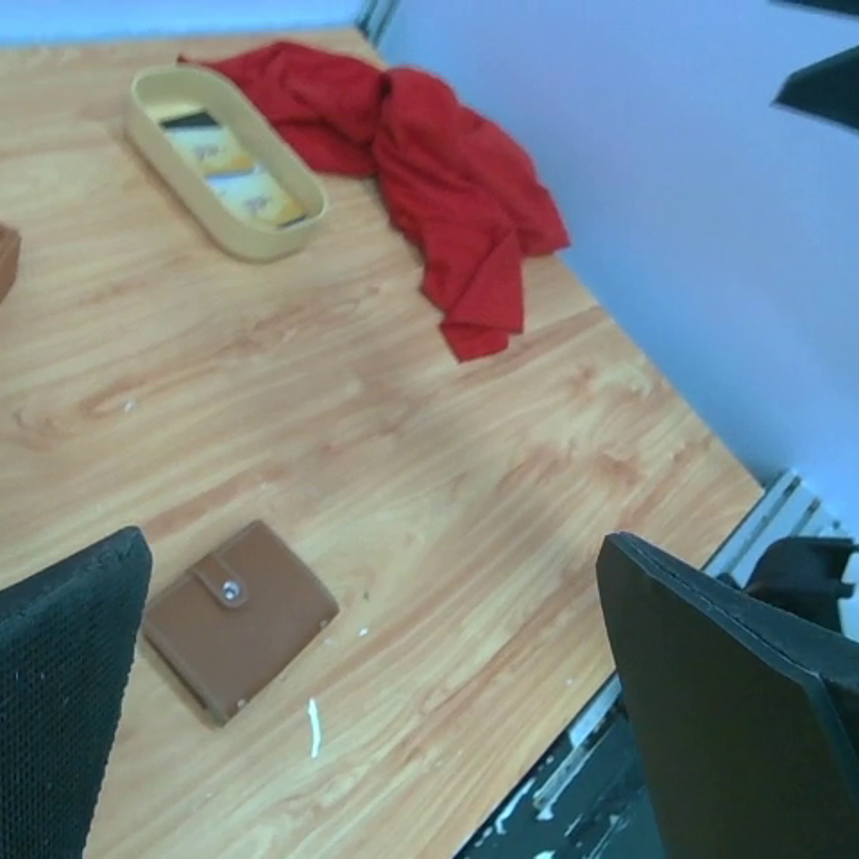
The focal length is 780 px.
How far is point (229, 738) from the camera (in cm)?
43.9
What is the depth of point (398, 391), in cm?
63.9
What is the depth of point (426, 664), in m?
0.519
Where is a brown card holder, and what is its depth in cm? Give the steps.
Location: (247, 607)
Opposite edges: (175, 671), (303, 562)
Size in the image = sqrt((303 - 175)**2 + (671 - 562)**2) = 168 px
Actual size ~ 10.3 cm
Depth = focal length * actual size / size in the image = 780 * 10.3 / 168 = 47.8 cm
